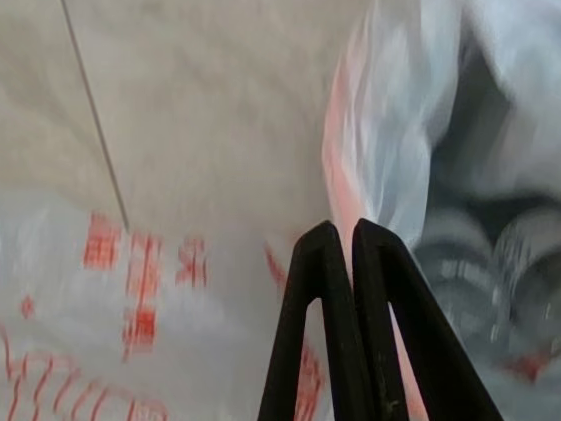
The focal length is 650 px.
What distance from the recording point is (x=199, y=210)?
557mm

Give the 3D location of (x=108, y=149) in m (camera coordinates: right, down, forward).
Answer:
(-0.146, -0.051, 0.564)

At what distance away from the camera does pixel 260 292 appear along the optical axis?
422 mm

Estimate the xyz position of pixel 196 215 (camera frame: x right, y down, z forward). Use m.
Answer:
(-0.071, 0.005, 0.555)

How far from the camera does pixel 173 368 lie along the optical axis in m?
0.409

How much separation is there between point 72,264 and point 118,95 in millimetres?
222

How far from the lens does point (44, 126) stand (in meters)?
0.564

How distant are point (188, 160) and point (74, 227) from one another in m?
0.176

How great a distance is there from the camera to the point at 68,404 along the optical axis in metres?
0.432

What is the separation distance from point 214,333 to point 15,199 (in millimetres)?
156

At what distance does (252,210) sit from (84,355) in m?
0.210

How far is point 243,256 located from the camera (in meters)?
0.432

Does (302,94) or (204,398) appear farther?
(302,94)

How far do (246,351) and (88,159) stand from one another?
24.9cm

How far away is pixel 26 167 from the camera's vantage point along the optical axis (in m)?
0.553

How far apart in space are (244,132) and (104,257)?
0.720 ft

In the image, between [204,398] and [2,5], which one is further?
[2,5]

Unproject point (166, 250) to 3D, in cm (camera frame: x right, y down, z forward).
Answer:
(-7.0, 2.5, 40.4)

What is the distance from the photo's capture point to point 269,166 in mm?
569

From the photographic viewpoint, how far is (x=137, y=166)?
0.563m
